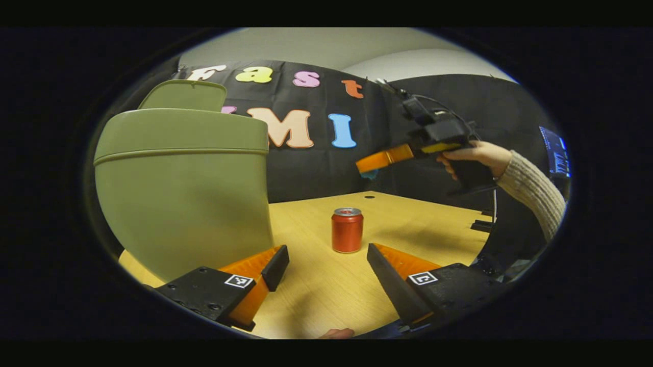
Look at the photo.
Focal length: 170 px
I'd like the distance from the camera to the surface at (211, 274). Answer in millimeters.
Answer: 65 millimeters
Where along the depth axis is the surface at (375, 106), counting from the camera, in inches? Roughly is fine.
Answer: 41 inches
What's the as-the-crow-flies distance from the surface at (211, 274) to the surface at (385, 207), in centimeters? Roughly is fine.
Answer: 70 centimeters
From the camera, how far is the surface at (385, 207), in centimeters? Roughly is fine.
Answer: 67 centimeters
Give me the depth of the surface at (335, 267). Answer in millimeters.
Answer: 248 millimeters
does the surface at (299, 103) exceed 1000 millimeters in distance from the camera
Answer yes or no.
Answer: no
